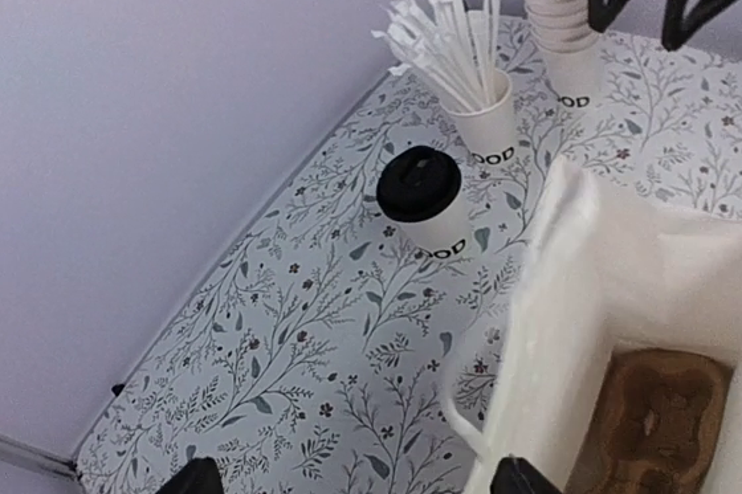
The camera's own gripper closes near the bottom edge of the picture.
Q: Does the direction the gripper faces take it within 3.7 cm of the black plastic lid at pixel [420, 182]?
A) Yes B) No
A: B) No
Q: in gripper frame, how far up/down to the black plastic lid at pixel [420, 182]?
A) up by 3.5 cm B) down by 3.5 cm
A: B) down by 3.5 cm
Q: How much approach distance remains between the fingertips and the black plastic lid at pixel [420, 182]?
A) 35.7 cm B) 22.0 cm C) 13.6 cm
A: A) 35.7 cm
